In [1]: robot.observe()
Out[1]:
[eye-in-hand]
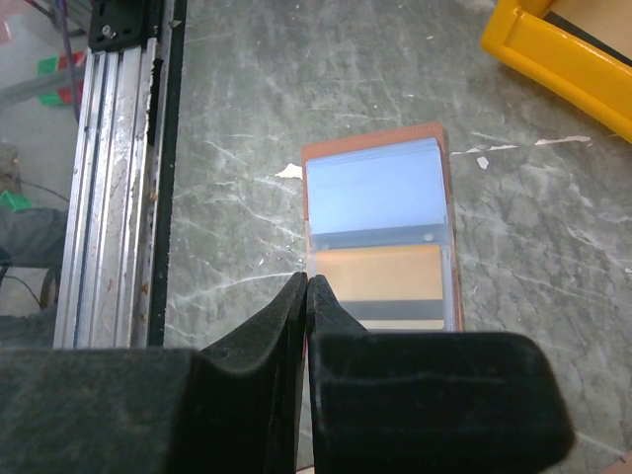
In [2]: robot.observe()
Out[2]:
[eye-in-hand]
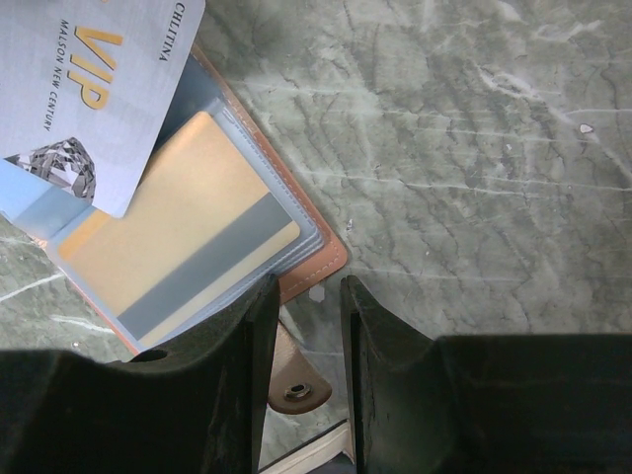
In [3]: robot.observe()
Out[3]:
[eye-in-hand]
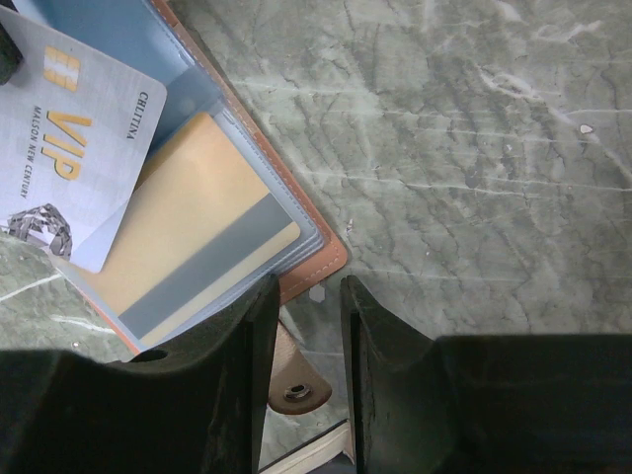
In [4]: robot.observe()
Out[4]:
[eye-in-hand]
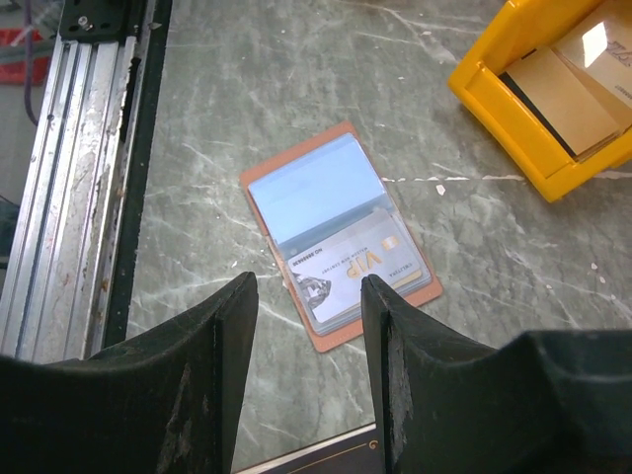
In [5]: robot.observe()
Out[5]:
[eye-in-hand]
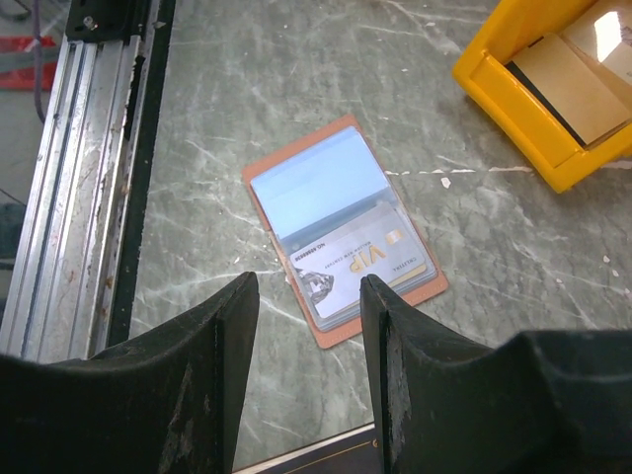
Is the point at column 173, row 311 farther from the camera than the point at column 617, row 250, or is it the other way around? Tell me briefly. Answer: The point at column 173, row 311, by depth.
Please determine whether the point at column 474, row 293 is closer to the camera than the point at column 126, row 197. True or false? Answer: True.
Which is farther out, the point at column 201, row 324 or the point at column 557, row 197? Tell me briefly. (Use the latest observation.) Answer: The more distant is the point at column 557, row 197.
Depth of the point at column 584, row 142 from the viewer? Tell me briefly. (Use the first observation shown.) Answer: The camera is 242 mm from the point at column 584, row 142.
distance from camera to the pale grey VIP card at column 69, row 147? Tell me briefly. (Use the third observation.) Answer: The pale grey VIP card at column 69, row 147 sits about 127 mm away.
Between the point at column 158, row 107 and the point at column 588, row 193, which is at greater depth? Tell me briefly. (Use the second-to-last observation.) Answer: The point at column 158, row 107, by depth.
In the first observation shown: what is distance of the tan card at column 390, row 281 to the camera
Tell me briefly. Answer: Depth: 257 mm.
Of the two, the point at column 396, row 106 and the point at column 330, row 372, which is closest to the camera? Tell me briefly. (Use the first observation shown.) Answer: The point at column 330, row 372 is nearer.
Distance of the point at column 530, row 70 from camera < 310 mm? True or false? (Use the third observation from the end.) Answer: True.
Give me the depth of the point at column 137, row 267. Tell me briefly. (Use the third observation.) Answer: Maybe 149 mm.
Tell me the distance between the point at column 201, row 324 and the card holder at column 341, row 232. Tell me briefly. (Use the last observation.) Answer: 204 mm
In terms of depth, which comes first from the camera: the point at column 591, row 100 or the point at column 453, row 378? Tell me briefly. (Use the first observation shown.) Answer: The point at column 453, row 378, I think.
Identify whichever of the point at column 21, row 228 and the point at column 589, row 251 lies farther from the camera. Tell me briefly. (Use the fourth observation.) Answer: I'd go with the point at column 21, row 228.
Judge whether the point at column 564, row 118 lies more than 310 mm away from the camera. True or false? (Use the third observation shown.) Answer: False.
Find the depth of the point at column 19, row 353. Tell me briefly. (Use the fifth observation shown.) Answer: 326 mm from the camera.
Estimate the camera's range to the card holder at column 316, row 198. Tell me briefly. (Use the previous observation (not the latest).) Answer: 308 mm or so.
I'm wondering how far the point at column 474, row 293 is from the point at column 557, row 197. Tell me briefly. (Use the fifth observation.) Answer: Approximately 94 mm.
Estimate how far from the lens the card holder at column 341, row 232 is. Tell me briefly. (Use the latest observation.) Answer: It's 292 mm away.
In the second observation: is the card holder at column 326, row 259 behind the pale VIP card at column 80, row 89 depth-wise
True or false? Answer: True.
